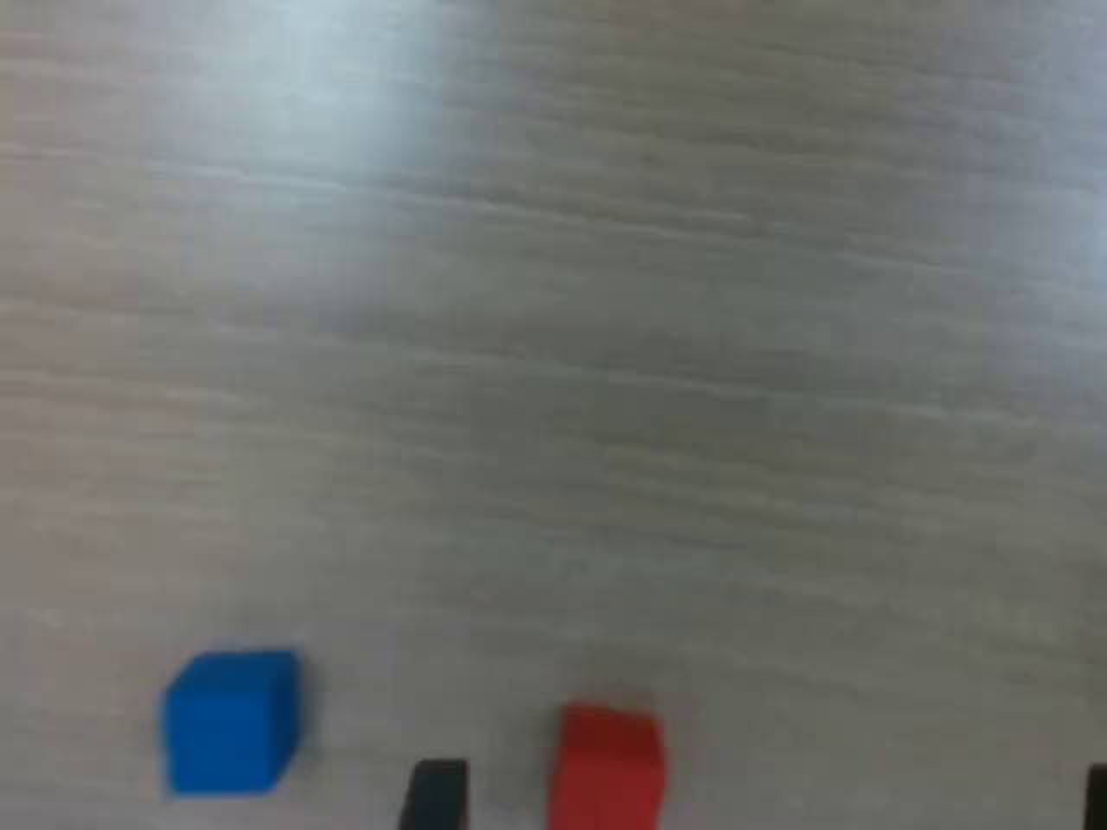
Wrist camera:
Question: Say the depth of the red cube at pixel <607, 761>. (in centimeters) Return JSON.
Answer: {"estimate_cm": 24.8}

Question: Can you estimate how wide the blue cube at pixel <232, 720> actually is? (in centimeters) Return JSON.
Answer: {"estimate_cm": 3.7}

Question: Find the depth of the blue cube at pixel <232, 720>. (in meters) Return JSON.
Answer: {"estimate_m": 0.247}

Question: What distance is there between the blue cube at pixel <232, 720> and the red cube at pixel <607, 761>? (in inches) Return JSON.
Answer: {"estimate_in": 3.5}

